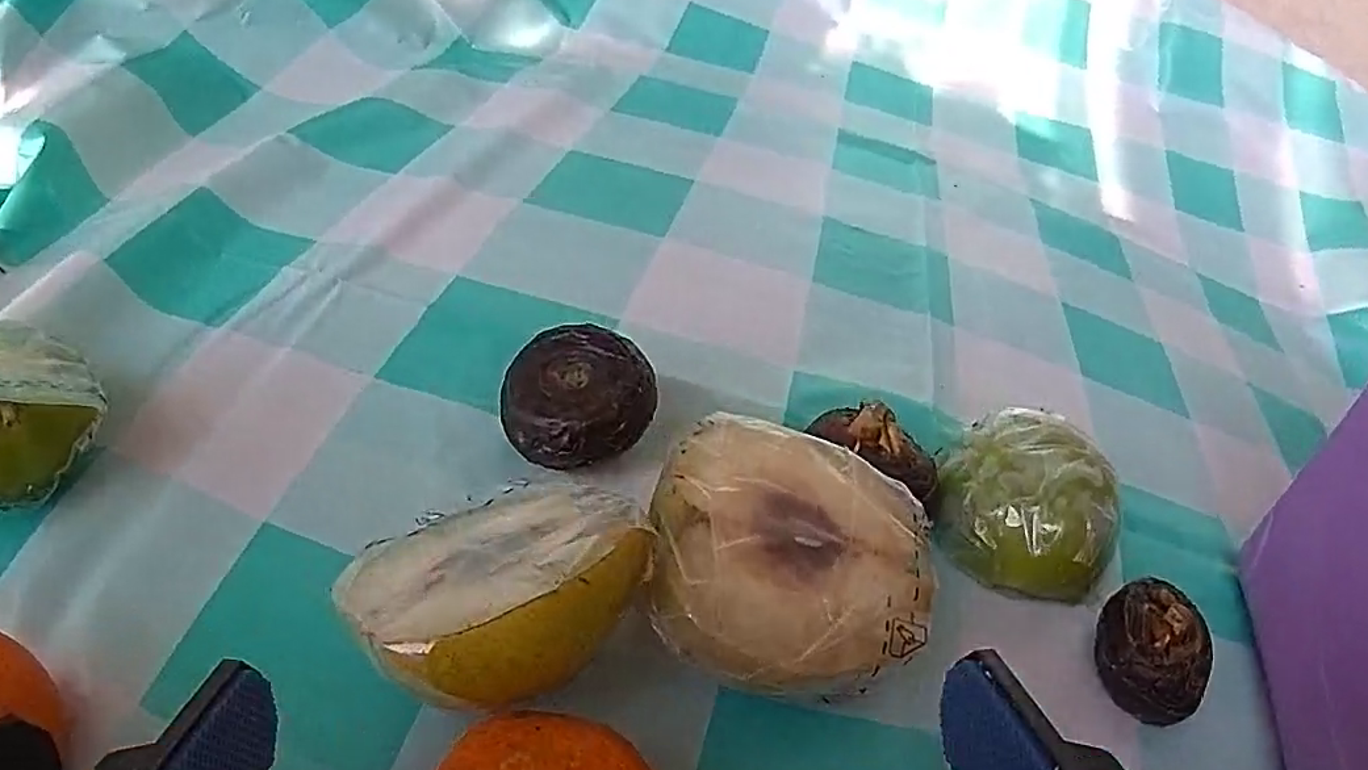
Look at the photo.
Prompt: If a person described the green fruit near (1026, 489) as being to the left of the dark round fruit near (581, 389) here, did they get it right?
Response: No

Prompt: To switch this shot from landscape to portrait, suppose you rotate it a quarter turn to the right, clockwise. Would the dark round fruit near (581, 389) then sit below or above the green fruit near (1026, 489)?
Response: Above

